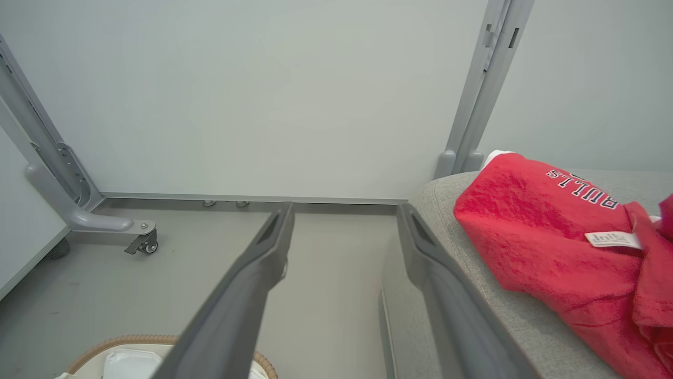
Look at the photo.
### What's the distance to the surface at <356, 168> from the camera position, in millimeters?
I'd say 654 millimeters.

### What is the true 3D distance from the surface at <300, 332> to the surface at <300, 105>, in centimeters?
approx 46.8 centimeters

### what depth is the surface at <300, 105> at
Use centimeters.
55.8 centimeters, roughly.

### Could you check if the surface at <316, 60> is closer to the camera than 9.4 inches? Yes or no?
No.

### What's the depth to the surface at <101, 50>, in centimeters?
Close to 48.6 centimeters.

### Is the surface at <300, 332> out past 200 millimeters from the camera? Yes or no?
Yes.

